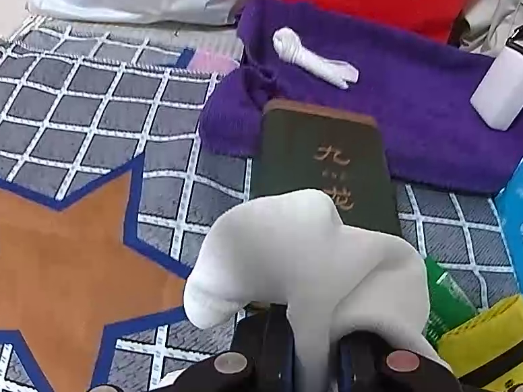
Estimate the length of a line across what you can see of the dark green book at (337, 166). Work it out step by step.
Physical size ≈ 7.7 cm
Endpoints: (259, 150), (390, 177)
Size in the image = √((390 - 259)² + (177 - 150)²) = 134 px
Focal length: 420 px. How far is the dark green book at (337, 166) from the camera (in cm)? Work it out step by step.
Depth = focal length × physical size / size in the image = 420 × 7.7 / 134 = 24.1 cm
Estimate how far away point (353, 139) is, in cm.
25.4
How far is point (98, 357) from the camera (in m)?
0.179
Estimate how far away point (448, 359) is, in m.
0.181
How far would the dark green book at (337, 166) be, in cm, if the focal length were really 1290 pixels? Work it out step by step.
Depth = focal length × physical size / size in the image = 1290 × 7.7 / 134 = 74.1 cm
